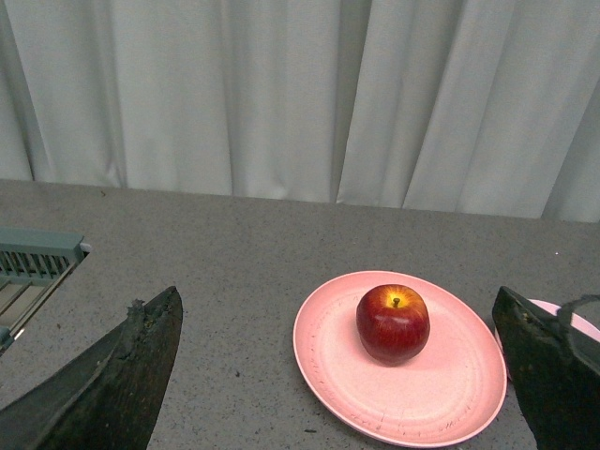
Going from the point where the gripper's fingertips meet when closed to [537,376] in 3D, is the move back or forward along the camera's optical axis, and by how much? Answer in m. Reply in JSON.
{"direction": "back", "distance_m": 0.020}

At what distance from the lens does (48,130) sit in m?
0.670

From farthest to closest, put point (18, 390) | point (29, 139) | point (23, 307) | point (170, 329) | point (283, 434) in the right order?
point (29, 139) > point (23, 307) > point (18, 390) > point (283, 434) > point (170, 329)

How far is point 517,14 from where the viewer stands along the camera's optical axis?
0.538 meters

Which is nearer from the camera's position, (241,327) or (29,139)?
(241,327)

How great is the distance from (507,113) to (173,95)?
0.555 m

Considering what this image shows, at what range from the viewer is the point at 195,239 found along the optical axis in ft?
1.970

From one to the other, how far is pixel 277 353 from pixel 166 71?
478 millimetres

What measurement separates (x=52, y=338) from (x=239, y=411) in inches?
9.55

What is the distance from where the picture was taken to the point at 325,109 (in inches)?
24.35

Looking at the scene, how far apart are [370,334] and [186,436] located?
20.1 cm

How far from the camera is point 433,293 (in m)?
0.485

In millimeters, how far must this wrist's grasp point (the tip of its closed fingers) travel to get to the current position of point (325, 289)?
379

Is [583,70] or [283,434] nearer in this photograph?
[283,434]

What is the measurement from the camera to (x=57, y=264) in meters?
0.588

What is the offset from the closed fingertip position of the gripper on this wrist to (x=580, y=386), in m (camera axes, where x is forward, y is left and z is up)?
(-0.031, -0.044, -0.012)

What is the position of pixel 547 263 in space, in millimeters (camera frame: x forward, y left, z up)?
(600, -401, -54)

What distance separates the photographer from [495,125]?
62.6 centimetres

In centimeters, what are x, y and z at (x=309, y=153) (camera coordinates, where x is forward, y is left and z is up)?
(66.5, -1.9, 13.8)

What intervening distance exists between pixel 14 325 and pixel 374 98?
614 mm

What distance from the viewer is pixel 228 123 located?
659 millimetres

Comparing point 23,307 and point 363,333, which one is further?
point 23,307

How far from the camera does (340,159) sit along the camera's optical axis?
0.681m

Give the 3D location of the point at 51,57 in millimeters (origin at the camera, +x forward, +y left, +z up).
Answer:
(600, 402, 281)

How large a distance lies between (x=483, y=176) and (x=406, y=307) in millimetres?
410

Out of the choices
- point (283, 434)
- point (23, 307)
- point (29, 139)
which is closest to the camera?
point (283, 434)

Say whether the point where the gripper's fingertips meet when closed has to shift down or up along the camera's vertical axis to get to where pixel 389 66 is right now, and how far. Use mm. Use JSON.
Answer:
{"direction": "up", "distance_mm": 271}
